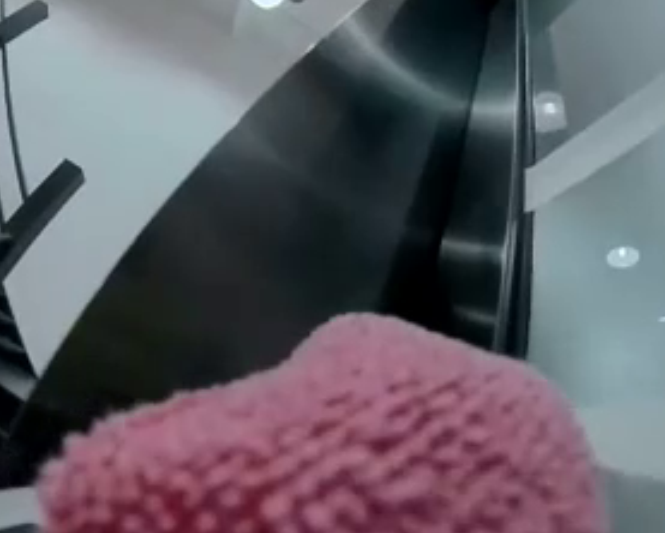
Q1. I'm trying to tell which is farther from the camera, pixel x=104, y=145 or pixel x=510, y=231.
(A) pixel x=510, y=231 (B) pixel x=104, y=145
A1. (B)

Q2. In terms of distance from the camera, does pixel x=615, y=190 exceed pixel x=315, y=246?
(A) No (B) Yes
A2. (A)

Q3. How far away from the viewer does pixel x=94, y=202 sit?
(A) 62.7 inches (B) 131.0 inches
A3. (B)

